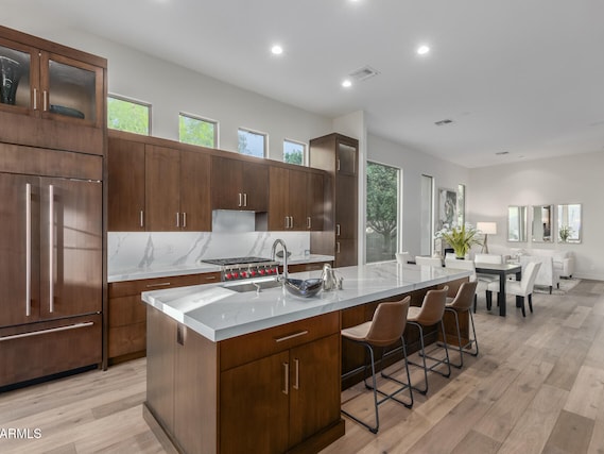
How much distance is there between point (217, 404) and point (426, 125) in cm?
617

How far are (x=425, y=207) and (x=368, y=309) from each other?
251 inches

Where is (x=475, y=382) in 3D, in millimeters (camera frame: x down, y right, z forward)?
(1344, 1501, 2794)

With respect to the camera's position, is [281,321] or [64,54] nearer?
[281,321]

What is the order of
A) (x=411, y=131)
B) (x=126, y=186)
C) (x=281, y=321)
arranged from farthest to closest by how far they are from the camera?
(x=411, y=131), (x=126, y=186), (x=281, y=321)

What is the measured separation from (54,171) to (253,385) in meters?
2.50

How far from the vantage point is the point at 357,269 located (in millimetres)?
3487

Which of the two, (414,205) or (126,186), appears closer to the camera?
(126,186)

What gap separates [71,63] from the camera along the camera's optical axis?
2.89 metres

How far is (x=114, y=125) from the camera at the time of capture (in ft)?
11.9

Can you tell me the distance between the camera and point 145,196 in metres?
3.49

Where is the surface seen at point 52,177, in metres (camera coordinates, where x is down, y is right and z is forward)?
(-0.42, -2.09, 2.74)

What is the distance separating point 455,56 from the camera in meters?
3.74

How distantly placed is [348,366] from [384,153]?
5447 millimetres

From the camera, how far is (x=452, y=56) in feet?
12.3

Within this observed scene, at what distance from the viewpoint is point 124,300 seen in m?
3.16

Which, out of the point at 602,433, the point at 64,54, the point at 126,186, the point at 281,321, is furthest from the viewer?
the point at 126,186

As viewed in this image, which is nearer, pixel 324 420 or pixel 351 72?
pixel 324 420

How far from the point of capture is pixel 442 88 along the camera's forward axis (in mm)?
4594

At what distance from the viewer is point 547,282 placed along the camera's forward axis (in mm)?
6402

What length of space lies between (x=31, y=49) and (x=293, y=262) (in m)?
3.42

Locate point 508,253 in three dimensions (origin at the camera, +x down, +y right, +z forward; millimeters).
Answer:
(767, 5975, 9287)

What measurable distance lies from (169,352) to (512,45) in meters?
4.35
